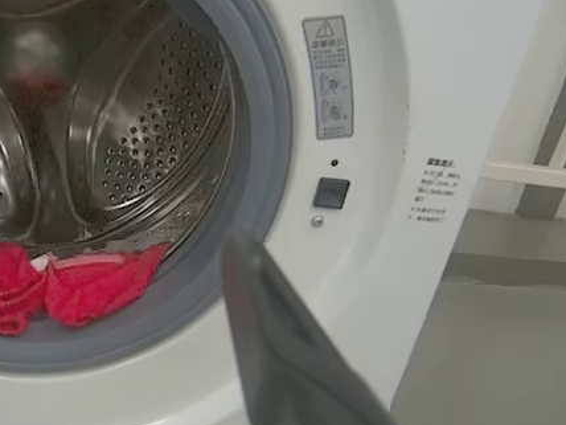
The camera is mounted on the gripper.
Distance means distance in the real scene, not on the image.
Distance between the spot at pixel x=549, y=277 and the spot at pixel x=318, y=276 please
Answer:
45.9 in.
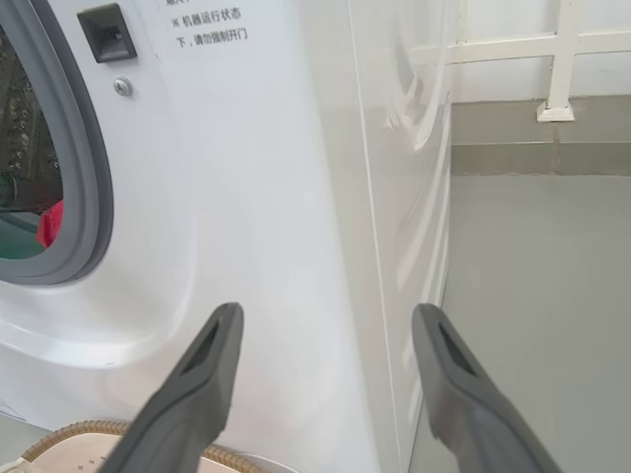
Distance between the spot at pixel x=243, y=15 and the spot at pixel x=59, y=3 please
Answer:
3.9 in.
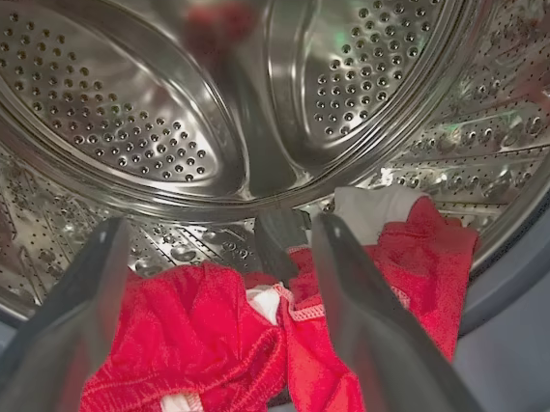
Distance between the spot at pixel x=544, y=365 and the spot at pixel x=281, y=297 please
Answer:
4.8 in.
